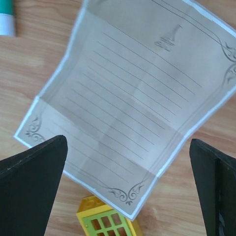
Would the gripper still be short of the letter @ (140, 94) after advancing 21 cm in the direction it points?
Answer:
No.
to reach the letter @ (140, 94) do the jaws go right?
Answer:
Yes.
